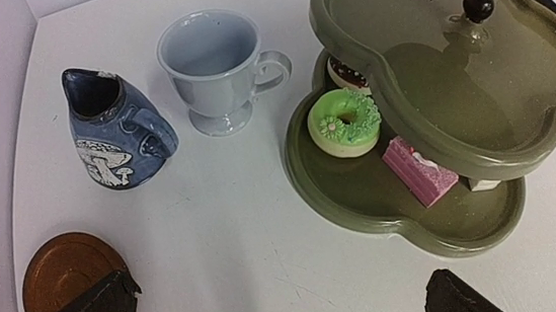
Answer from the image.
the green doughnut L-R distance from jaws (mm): 56 to the right
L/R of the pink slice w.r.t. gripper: right
